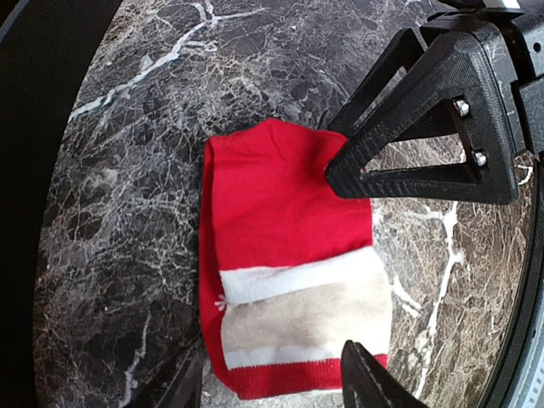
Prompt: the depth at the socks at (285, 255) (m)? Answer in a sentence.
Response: From the viewpoint of this photo, the socks at (285, 255) is 0.125m away.

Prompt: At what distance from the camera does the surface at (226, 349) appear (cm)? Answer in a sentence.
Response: Seen from the camera, the surface at (226, 349) lies at a depth of 11.1cm.

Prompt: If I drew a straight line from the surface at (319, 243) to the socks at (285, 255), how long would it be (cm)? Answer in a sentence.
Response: The segment joining the surface at (319, 243) and the socks at (285, 255) has a length of 1.7cm.

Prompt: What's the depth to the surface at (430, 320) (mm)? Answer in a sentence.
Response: Along the camera's viewing axis, the surface at (430, 320) is 157mm out.

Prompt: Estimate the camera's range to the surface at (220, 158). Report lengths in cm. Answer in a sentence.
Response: Relative to the camera, the surface at (220, 158) sits at a depth of 12.9cm.

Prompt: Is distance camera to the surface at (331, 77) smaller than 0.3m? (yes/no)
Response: Yes

